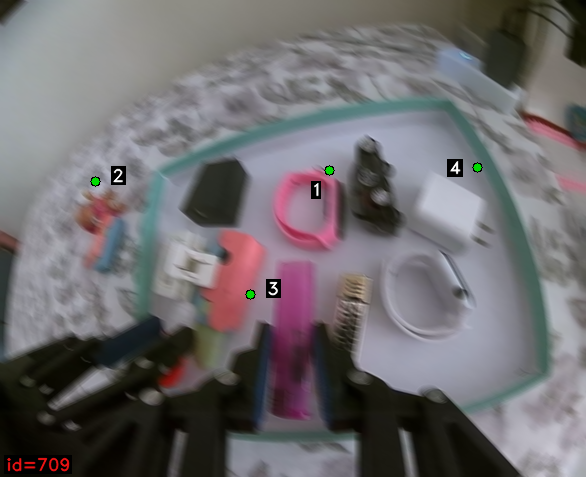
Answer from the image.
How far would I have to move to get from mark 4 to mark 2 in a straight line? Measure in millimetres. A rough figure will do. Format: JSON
{"estimate_mm": 528}
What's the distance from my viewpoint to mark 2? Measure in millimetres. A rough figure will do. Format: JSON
{"estimate_mm": 333}
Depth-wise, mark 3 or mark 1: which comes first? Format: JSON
{"estimate": "mark 3"}
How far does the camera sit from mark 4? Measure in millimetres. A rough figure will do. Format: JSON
{"estimate_mm": 157}
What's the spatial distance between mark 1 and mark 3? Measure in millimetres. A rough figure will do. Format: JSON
{"estimate_mm": 116}
